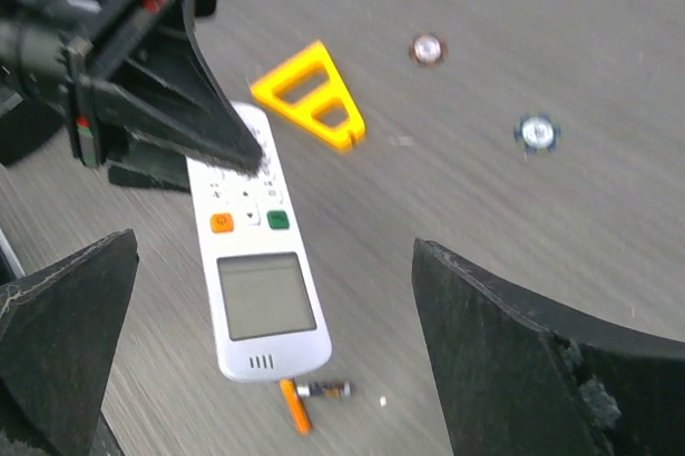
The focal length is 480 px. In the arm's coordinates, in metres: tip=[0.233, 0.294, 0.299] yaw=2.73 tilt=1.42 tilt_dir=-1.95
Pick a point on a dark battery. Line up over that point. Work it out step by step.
Dark battery: pixel (319, 389)
Spot straight below the gripper: (302, 302)
Error right in the picture ≈ -0.026 m (as if seen from straight overhead; perspective puts the point's pixel right of the landing spot)
Error up in the picture ≈ -0.001 m
Picture right, in the arm's axes = (cos(yaw), sin(yaw)) = (cos(2.73), sin(2.73)) = (-0.916, 0.400)
Picture up, in the arm's axes = (-sin(yaw), cos(yaw)) = (-0.400, -0.916)
Move = error right × picture right + error up × picture up = -0.026 × (-0.916, 0.400) + (-0.001) × (-0.400, -0.916) = (0.024, -0.009) m
New position = tip + move = (0.233, 0.294) + (0.024, -0.009) = (0.257, 0.285) m
Length of the move = √(0.024² + (-0.009)²) = 0.026 m
Lined up before moving (within 0.02 m)? 0.026 ≥ 0.02, so no
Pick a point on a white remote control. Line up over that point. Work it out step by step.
White remote control: pixel (270, 328)
Spot straight below the gripper: (302, 302)
Error right in the picture ≈ -0.013 m
Error up in the picture ≈ -0.011 m
Picture right, in the arm's axes = (cos(yaw), sin(yaw)) = (cos(2.73), sin(2.73)) = (-0.916, 0.400)
Picture up, in the arm's axes = (-sin(yaw), cos(yaw)) = (-0.400, -0.916)
Move = error right × picture right + error up × picture up = -0.013 × (-0.916, 0.400) + (-0.011) × (-0.400, -0.916) = (0.016, 0.005) m
New position = tip + move = (0.233, 0.294) + (0.016, 0.005) = (0.249, 0.299) m
Length of the move = √(0.016² + 0.005²) = 0.017 m
Lined up before moving (within 0.02 m)? 0.017 < 0.02, so yes
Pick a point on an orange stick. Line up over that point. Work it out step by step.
Orange stick: pixel (296, 408)
Spot straight below the gripper: (302, 302)
Error right in the picture ≈ -0.043 m
Error up in the picture ≈ -0.016 m
Picture right, in the arm's axes = (cos(yaw), sin(yaw)) = (cos(2.73), sin(2.73)) = (-0.916, 0.400)
Picture up, in the arm's axes = (-sin(yaw), cos(yaw)) = (-0.400, -0.916)
Move = error right × picture right + error up × picture up = -0.043 × (-0.916, 0.400) + (-0.016) × (-0.400, -0.916) = (0.046, -0.003) m
New position = tip + move = (0.233, 0.294) + (0.046, -0.003) = (0.279, 0.291) m
Length of the move = √(0.046² + (-0.003)²) = 0.046 m
Lined up before moving (within 0.02 m)? 0.046 ≥ 0.02, so no
